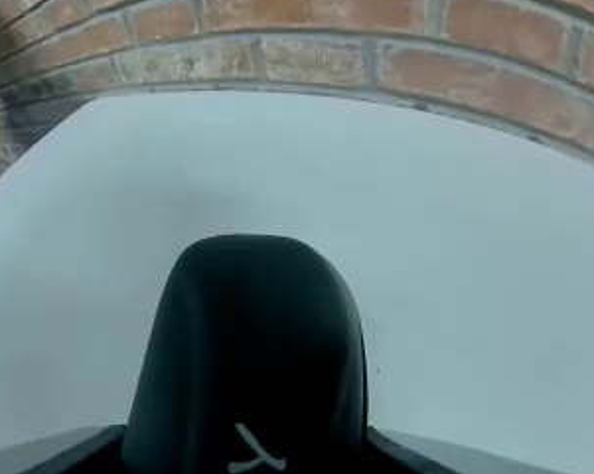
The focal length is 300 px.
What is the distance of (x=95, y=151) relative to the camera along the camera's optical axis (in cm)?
31.2

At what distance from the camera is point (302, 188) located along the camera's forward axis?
0.235 meters

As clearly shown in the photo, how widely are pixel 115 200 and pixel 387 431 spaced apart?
27.2cm

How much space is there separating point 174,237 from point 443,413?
199 mm

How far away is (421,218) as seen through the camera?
211 millimetres

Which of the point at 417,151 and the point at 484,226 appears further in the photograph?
the point at 417,151

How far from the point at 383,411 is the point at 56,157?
1.486 ft

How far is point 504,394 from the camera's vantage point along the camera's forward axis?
0.435 feet

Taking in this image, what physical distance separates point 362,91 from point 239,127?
13.7cm

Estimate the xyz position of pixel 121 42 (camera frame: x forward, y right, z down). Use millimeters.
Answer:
(357, -236, -292)

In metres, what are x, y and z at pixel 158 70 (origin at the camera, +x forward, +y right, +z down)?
(0.378, -0.184, -0.244)

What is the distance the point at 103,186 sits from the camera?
0.850 ft

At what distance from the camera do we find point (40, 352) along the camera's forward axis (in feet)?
0.471

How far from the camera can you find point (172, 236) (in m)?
0.208

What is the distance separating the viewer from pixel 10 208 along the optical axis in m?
0.258

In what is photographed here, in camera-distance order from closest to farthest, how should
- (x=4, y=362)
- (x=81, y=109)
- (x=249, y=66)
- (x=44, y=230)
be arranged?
(x=4, y=362) < (x=44, y=230) < (x=249, y=66) < (x=81, y=109)

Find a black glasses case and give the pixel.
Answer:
(241, 473)

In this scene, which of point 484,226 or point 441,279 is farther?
point 484,226
